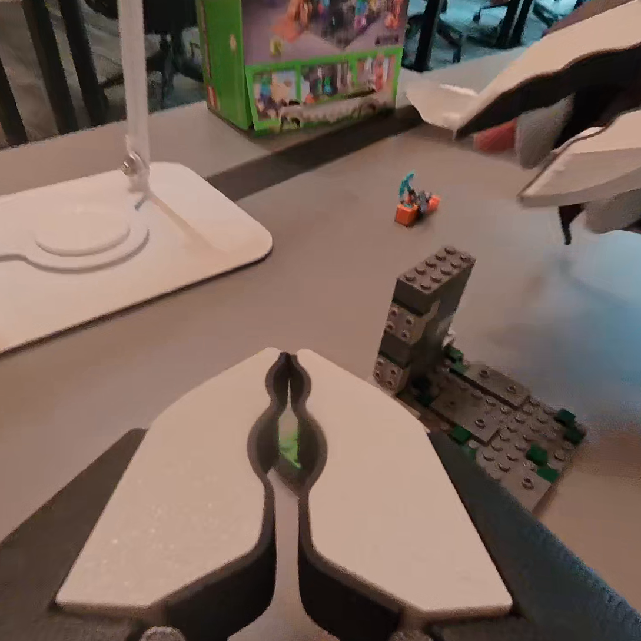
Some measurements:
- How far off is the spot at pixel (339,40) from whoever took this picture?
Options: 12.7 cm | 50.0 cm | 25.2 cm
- 50.0 cm
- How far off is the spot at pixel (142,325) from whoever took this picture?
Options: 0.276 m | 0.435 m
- 0.276 m
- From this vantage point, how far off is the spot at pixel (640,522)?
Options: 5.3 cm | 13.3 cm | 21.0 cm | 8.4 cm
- 21.0 cm
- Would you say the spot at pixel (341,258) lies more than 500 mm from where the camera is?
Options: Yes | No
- No
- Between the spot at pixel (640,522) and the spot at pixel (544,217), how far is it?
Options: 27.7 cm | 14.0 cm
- 27.7 cm
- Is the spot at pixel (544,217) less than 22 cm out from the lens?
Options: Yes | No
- No
